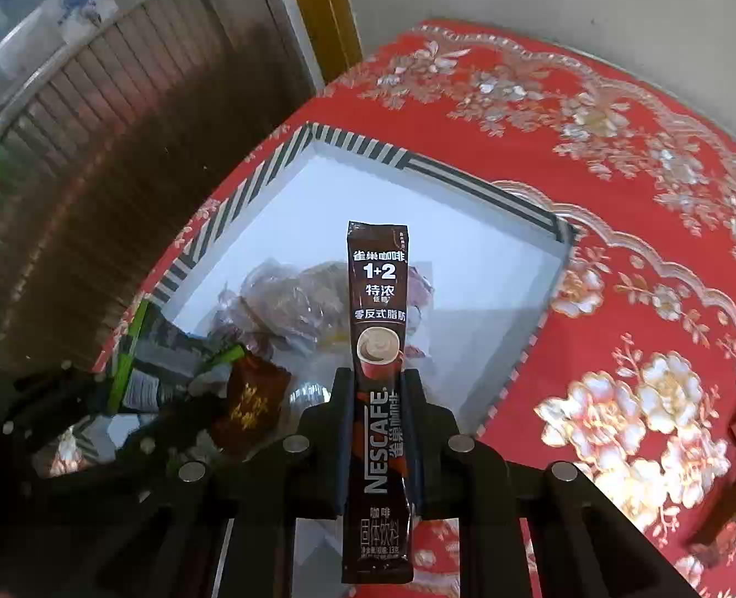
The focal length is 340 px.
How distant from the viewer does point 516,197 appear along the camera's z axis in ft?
0.61

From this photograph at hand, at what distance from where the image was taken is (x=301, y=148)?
10.32 inches

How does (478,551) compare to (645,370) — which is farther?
(645,370)

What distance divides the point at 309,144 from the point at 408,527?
27.7 centimetres

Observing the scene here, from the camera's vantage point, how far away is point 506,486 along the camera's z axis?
62 millimetres

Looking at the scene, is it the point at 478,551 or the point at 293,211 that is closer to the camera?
the point at 478,551

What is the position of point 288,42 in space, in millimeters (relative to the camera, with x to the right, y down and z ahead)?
(-139, -438, 449)

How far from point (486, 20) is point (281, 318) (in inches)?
20.45

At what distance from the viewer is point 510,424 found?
0.17 metres

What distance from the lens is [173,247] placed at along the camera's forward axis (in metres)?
0.28

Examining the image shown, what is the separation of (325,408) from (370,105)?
12.10 inches

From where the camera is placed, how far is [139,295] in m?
0.26

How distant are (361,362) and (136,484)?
0.326 ft

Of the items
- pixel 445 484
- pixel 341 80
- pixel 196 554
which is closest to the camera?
pixel 196 554

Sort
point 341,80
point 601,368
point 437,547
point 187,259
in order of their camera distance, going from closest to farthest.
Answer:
point 437,547, point 601,368, point 187,259, point 341,80

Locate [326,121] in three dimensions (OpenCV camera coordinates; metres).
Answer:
(-0.042, -0.176, 0.305)

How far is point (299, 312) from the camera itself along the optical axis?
0.16 meters

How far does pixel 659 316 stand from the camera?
0.17 meters

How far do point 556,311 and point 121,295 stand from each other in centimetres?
56.2

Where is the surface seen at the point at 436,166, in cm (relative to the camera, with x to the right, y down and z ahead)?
(4.5, -8.7, 21.0)

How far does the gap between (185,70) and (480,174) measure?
42.7cm

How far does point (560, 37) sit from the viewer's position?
0.32 m

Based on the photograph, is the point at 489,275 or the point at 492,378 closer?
the point at 492,378
